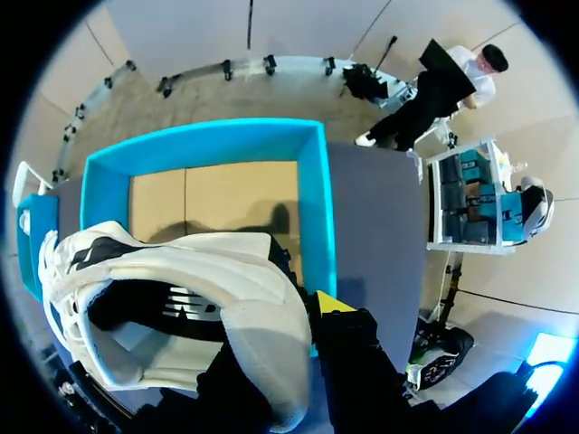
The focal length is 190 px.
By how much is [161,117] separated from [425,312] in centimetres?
273.3

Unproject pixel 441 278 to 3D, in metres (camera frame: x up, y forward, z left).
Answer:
(-0.534, 1.392, -1.308)

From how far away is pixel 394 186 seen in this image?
0.400 m

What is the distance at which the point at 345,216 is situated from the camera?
14.61 inches

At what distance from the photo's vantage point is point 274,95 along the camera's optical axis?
1131 millimetres

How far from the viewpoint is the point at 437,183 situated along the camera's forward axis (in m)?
1.275

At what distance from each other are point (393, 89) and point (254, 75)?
1.241 meters

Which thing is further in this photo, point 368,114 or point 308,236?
point 368,114

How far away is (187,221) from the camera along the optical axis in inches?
11.71

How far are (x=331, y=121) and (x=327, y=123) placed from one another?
4.3 cm

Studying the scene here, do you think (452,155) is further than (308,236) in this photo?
Yes

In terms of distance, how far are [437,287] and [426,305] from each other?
201mm

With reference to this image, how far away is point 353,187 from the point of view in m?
0.377

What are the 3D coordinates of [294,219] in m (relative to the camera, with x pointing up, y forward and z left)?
(0.006, 0.339, 0.014)

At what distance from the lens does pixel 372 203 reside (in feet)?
1.265

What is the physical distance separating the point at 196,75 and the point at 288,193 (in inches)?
59.85

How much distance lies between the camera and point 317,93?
3.944 ft

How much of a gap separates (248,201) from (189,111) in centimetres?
122.7

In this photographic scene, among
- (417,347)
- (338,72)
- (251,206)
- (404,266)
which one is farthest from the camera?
(338,72)

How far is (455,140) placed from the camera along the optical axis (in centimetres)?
146.0

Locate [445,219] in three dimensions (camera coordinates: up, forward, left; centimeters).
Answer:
(2.5, 121.9, -115.2)

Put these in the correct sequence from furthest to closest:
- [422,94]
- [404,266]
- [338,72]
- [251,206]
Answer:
[338,72], [422,94], [404,266], [251,206]
